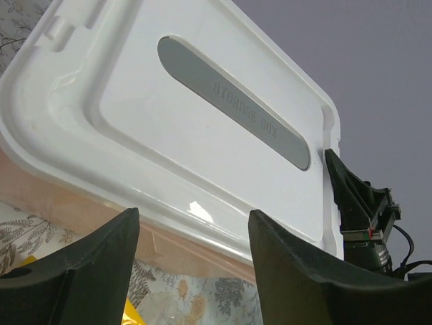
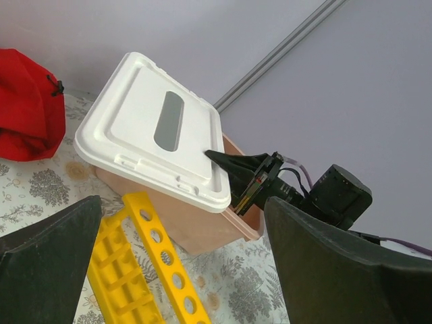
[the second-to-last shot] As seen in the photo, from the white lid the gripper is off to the right.
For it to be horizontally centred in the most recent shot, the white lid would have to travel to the right.
